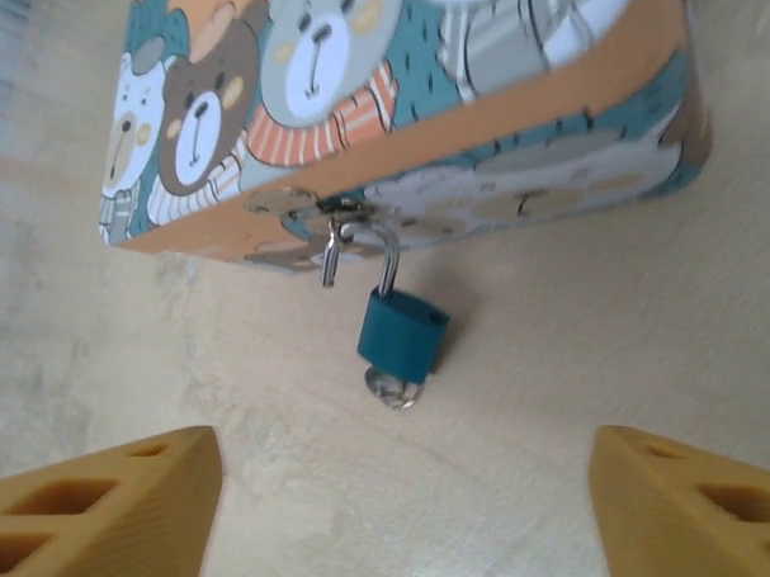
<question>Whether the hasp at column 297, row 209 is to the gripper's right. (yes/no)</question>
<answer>no</answer>
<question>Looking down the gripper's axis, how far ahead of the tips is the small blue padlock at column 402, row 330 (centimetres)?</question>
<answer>5.3 cm</answer>
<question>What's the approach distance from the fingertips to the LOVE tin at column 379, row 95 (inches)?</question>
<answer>1.0 in</answer>
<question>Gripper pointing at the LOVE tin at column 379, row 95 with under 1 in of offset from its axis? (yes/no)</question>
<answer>no</answer>
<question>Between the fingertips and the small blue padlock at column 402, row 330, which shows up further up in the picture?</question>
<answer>the small blue padlock at column 402, row 330</answer>
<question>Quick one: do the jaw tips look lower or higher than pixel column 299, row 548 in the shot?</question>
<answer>higher</answer>
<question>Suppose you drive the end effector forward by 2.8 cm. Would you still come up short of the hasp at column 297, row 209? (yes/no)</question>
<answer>yes</answer>
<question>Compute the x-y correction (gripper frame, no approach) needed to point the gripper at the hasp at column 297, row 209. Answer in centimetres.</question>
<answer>left: 2.8 cm, up: 2.9 cm</answer>
